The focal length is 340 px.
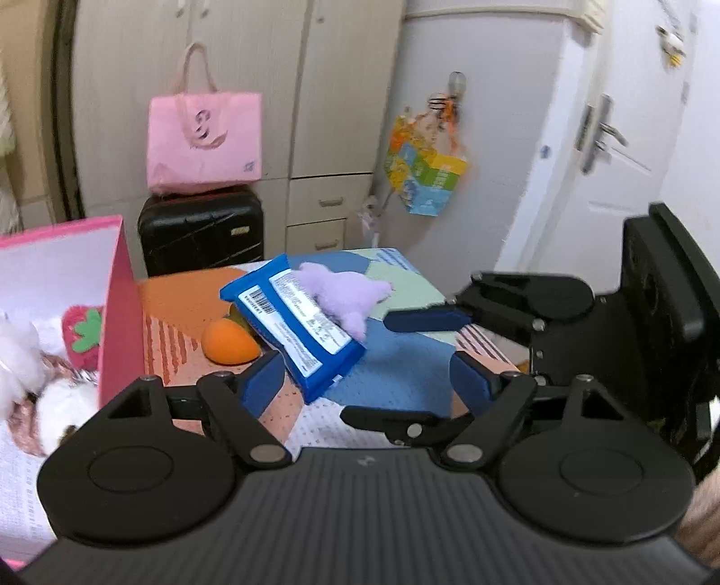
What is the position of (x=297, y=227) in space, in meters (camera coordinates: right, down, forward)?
(-0.249, -0.191, 1.239)

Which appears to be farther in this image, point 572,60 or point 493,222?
point 493,222

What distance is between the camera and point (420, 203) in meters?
0.913

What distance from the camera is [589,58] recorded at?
1.749 ft

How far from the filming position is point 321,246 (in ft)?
4.448

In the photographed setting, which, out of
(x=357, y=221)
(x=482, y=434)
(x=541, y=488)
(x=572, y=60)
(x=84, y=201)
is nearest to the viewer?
(x=541, y=488)

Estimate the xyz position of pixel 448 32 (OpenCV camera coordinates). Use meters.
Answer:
(0.264, -0.760, 0.810)

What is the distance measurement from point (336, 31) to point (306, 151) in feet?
1.421

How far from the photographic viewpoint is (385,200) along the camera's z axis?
4.148 feet

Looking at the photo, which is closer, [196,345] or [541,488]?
[541,488]

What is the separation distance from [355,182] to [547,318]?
117.7cm

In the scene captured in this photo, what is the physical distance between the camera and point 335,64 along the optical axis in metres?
0.933

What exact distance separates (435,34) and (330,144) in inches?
21.11

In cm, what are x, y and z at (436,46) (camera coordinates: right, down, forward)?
(23.4, -74.1, 86.9)

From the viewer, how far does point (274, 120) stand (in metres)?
0.951

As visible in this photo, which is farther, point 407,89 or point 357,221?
point 357,221

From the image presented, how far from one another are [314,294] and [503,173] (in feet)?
2.077

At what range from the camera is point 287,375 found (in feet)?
0.932

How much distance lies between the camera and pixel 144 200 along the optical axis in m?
0.853

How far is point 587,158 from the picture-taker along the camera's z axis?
0.681 metres

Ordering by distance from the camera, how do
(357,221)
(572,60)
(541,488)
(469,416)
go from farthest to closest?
(357,221) > (572,60) > (469,416) > (541,488)

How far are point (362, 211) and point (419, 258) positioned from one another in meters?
0.328

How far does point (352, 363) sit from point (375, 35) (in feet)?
3.615
